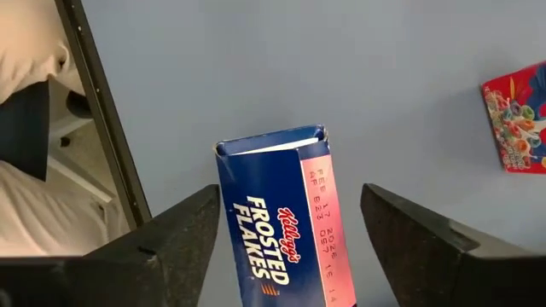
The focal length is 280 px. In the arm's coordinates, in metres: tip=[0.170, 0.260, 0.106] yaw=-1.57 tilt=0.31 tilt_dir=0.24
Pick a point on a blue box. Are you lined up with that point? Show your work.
Blue box: pixel (281, 217)
Going straight down, the gripper lands at: (298, 198)
Offset right in the picture ≈ -0.006 m
Offset up in the picture ≈ -0.003 m
Picture right, in the arm's axes = (cos(yaw), sin(yaw)) = (cos(-1.57), sin(-1.57)) = (0.001, -1.000)
Picture up, in the arm's axes = (-sin(yaw), cos(yaw)) = (1.000, 0.001)
Move = offset right × picture right + offset up × picture up = -0.006 × (0.001, -1.000) + (-0.003) × (1.000, 0.001) = (-0.003, 0.006) m
Target = tip + move = (0.170, 0.260) + (-0.003, 0.006) = (0.167, 0.266) m
Length of the move = √((-0.003)² + 0.006²) = 0.007 m
Lined up (within 0.02 m)? 0.007 < 0.02, so yes
